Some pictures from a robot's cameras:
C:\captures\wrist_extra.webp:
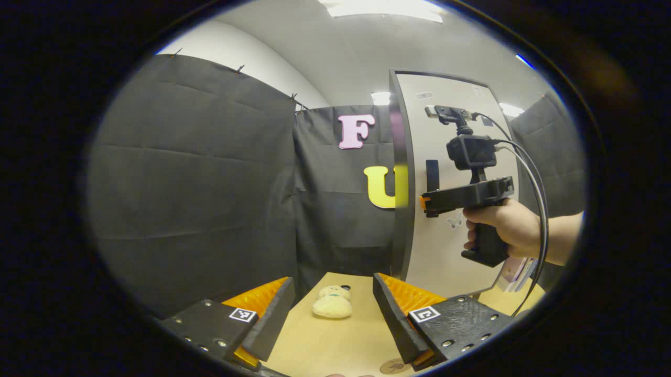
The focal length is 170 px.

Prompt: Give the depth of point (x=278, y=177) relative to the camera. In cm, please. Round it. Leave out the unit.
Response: 107

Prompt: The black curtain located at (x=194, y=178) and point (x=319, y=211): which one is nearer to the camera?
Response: black curtain located at (x=194, y=178)

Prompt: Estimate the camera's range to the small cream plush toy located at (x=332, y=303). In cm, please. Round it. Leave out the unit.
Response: 52

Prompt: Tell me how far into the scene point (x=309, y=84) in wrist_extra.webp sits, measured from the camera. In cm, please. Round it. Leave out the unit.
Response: 218

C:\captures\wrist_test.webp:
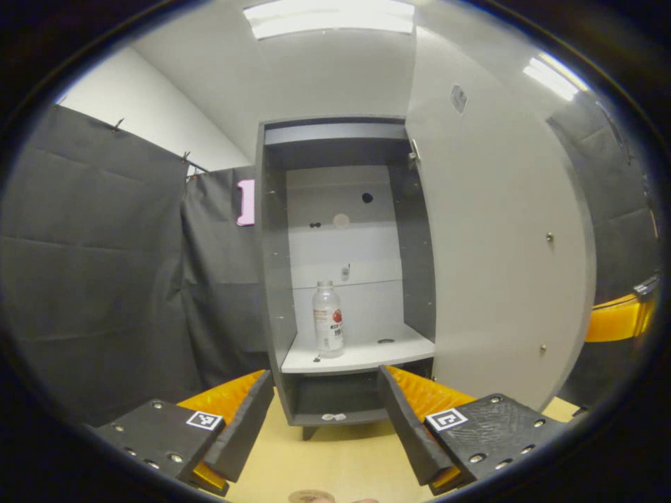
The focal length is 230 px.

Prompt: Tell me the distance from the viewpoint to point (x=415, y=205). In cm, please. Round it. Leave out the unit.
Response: 57

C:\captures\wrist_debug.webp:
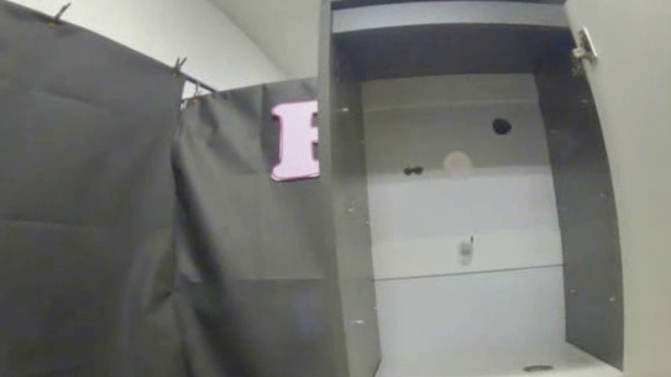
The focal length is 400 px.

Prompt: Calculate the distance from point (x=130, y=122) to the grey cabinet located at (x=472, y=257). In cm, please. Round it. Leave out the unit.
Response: 117

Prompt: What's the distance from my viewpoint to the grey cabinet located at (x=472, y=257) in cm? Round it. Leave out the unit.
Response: 71

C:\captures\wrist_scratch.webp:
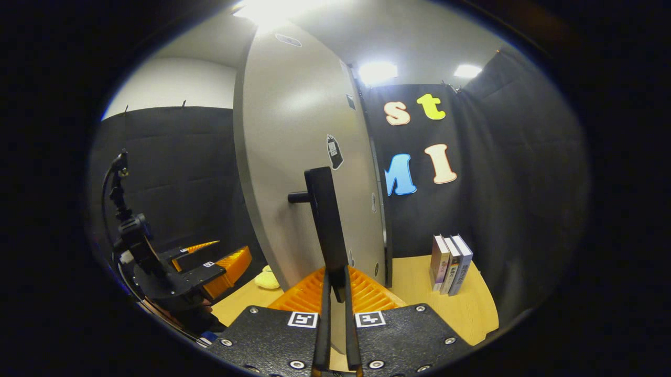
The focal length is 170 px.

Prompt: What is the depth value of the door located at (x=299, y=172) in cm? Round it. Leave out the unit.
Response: 15

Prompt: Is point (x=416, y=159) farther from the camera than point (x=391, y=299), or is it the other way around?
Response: point (x=416, y=159)

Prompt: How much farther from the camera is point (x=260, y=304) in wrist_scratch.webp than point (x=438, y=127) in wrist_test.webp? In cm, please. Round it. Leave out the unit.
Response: 16

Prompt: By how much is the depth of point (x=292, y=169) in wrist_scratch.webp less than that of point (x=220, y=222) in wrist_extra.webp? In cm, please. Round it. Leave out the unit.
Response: 52

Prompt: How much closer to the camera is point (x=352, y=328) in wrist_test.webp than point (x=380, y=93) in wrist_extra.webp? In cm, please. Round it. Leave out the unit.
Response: 179

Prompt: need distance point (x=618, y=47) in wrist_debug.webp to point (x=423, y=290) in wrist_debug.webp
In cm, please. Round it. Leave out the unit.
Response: 59

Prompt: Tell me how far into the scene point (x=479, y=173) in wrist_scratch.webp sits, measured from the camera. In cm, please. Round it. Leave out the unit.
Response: 71

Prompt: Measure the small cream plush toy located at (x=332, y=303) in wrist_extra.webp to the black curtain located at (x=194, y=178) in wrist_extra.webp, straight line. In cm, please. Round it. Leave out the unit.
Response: 84

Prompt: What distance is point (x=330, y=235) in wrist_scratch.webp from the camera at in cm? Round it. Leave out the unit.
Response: 12

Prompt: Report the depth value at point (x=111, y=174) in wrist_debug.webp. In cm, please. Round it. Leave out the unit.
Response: 110

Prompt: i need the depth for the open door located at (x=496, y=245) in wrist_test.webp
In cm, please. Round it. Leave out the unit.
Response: 26

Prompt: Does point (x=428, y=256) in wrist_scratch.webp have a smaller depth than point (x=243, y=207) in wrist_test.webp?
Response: yes

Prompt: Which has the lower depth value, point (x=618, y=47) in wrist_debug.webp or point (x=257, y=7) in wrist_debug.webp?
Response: point (x=618, y=47) in wrist_debug.webp

